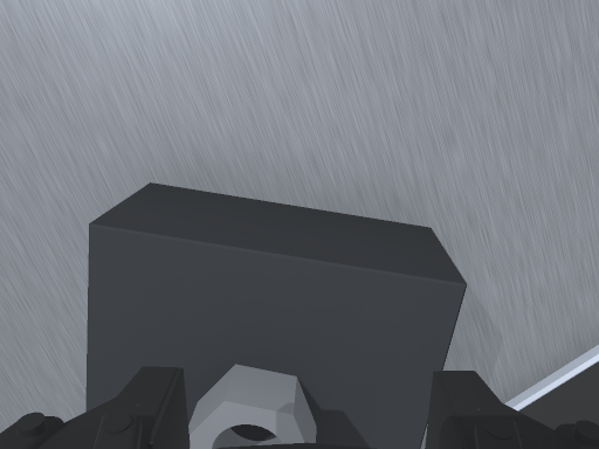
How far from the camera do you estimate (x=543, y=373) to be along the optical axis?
238 mm

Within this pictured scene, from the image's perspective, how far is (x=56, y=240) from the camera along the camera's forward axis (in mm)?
230

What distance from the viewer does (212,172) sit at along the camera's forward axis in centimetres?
21.6

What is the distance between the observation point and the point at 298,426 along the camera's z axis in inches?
6.21

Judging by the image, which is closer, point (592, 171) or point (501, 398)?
point (592, 171)

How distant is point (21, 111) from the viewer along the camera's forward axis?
0.21m

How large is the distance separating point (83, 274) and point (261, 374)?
0.372ft

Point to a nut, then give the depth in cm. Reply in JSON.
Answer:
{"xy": [252, 405], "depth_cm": 15.6}

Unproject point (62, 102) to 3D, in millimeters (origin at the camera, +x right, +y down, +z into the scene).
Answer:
(-101, -52, 210)

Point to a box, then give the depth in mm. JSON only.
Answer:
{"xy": [274, 306], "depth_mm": 167}

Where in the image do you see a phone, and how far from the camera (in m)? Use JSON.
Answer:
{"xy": [564, 394], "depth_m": 0.232}

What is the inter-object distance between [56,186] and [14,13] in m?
0.07

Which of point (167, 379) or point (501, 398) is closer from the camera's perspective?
point (167, 379)

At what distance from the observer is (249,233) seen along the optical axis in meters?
0.18

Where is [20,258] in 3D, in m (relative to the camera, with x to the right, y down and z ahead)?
(-0.133, 0.016, 0.234)

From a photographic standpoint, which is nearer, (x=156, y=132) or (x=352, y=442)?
(x=352, y=442)

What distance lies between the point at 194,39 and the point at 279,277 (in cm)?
10.6

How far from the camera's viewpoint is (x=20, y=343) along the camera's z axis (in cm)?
24.9

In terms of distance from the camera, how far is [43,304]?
0.24 meters

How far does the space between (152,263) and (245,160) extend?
6.9 centimetres
